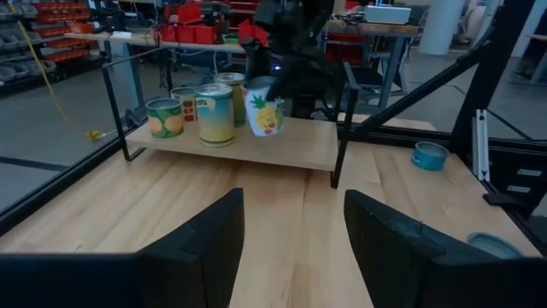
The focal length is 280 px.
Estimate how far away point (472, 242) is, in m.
0.357
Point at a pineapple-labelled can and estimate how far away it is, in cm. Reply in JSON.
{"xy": [214, 93], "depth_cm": 46.7}
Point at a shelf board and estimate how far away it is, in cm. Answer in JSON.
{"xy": [302, 148], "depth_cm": 52.1}
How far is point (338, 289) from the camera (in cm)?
32.4
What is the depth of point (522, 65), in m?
4.675
